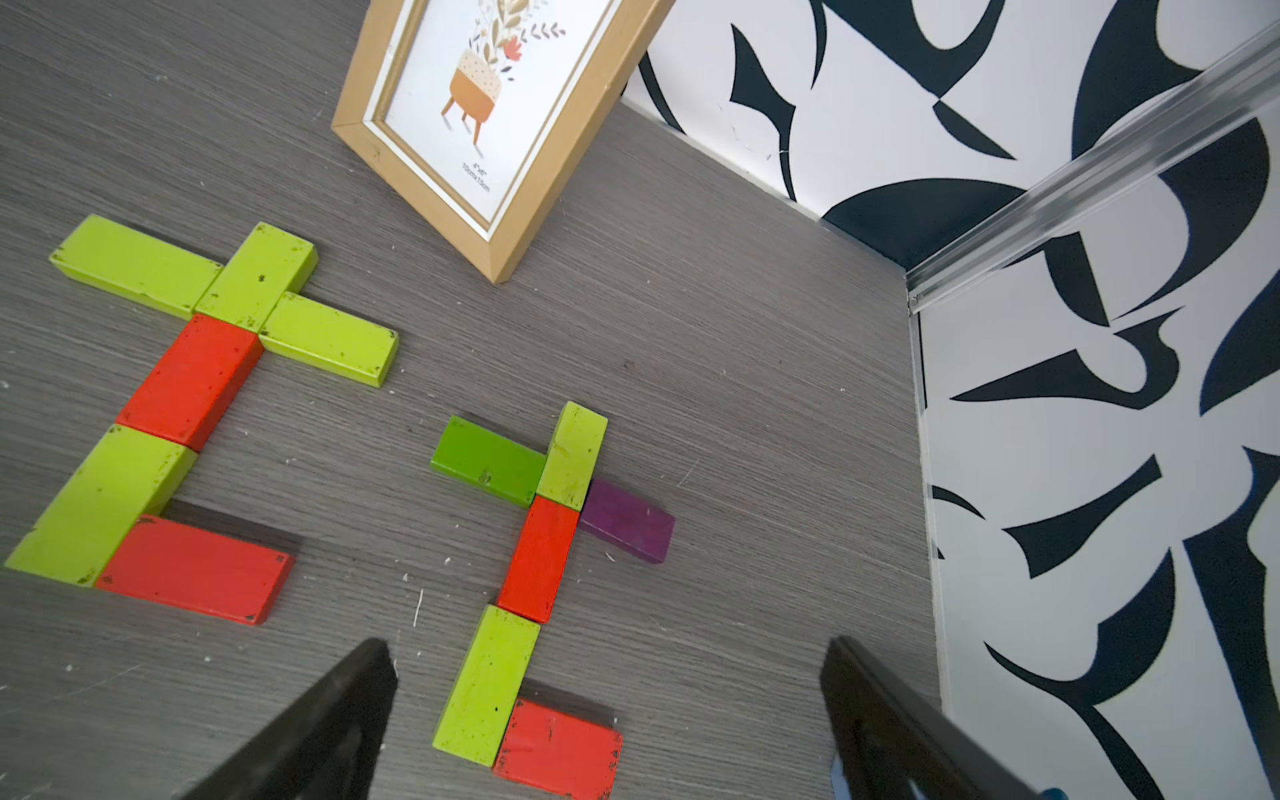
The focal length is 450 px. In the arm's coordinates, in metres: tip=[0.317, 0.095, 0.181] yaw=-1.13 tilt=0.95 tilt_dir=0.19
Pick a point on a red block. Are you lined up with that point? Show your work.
Red block: at (175, 565)
Spot straight below the gripper: (517, 642)
Error right in the image: about -0.150 m
Error up in the image: about 0.027 m
Image right, in the arm's axes = (cos(yaw), sin(yaw)) = (cos(-1.13), sin(-1.13)) = (0.427, -0.904)
Image up, in the arm's axes = (-sin(yaw), cos(yaw)) = (0.904, 0.427)
Move = error right * image right + error up * image up = -0.150 * (0.427, -0.904) + 0.027 * (0.904, 0.427) = (-0.040, 0.147) m
New position = tip + move = (0.317, 0.095) + (-0.040, 0.147) = (0.277, 0.242) m
Length of the move = sqrt((-0.040)^2 + 0.147^2) = 0.152 m
Lined up (within 0.02 m)? 0.152 >= 0.02, so no
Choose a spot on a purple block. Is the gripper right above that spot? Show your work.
Purple block: at (620, 518)
Spot straight below the gripper: (517, 642)
Error right in the image: about 0.055 m
Error up in the image: about 0.063 m
Image right, in the arm's axes = (cos(yaw), sin(yaw)) = (cos(-1.13), sin(-1.13)) = (0.427, -0.904)
Image up, in the arm's axes = (-sin(yaw), cos(yaw)) = (0.904, 0.427)
Move = error right * image right + error up * image up = 0.055 * (0.427, -0.904) + 0.063 * (0.904, 0.427) = (0.080, -0.023) m
New position = tip + move = (0.317, 0.095) + (0.080, -0.023) = (0.397, 0.072) m
Length of the move = sqrt(0.080^2 + (-0.023)^2) = 0.083 m
Lined up (within 0.02 m)? 0.083 >= 0.02, so no
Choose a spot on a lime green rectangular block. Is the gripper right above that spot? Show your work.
Lime green rectangular block: at (269, 268)
Spot straight below the gripper: (517, 642)
Error right in the image: about -0.154 m
Error up in the image: about 0.171 m
Image right, in the arm's axes = (cos(yaw), sin(yaw)) = (cos(-1.13), sin(-1.13)) = (0.427, -0.904)
Image up, in the arm's axes = (-sin(yaw), cos(yaw)) = (0.904, 0.427)
Move = error right * image right + error up * image up = -0.154 * (0.427, -0.904) + 0.171 * (0.904, 0.427) = (0.089, 0.212) m
New position = tip + move = (0.317, 0.095) + (0.089, 0.212) = (0.406, 0.307) m
Length of the move = sqrt(0.089^2 + 0.212^2) = 0.230 m
Lined up (within 0.02 m)? 0.230 >= 0.02, so no
